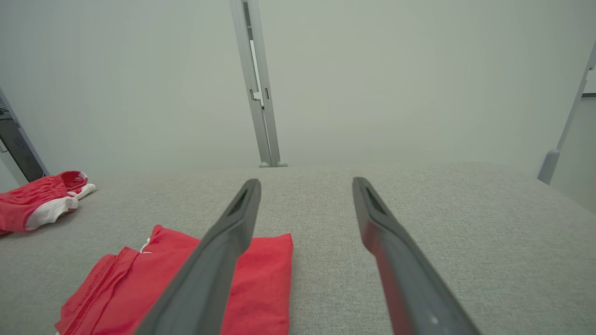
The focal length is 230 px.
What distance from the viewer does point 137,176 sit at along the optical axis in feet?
1.78

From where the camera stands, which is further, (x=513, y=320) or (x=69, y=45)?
(x=69, y=45)

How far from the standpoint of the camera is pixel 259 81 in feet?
2.40

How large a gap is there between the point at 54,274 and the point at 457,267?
0.48m

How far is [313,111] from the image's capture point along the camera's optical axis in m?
0.75

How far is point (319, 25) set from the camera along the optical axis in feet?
2.11

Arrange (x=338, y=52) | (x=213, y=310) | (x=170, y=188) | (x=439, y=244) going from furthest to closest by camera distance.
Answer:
(x=338, y=52)
(x=170, y=188)
(x=439, y=244)
(x=213, y=310)

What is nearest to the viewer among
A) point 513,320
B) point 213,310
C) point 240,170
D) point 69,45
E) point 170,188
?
point 213,310

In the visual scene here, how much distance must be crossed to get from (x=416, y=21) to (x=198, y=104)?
70.7 cm

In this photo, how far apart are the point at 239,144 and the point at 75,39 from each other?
63.1 cm

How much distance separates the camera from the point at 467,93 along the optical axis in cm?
67.7

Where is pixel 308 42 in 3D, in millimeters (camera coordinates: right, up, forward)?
(33, 361, 666)

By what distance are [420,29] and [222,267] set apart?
77.6 cm

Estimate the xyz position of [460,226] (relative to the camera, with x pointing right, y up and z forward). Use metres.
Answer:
(0.206, -0.076, 0.284)

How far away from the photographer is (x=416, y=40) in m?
0.63

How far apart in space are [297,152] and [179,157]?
451 mm

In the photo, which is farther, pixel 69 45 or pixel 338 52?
pixel 69 45

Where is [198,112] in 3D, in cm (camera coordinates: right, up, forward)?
(-34.0, 18.6, 79.0)

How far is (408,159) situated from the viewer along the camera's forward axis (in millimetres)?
787

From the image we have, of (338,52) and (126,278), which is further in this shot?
(338,52)

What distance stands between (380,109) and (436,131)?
0.20 meters

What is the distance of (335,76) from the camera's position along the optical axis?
2.292 ft

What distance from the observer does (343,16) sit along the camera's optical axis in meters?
0.63
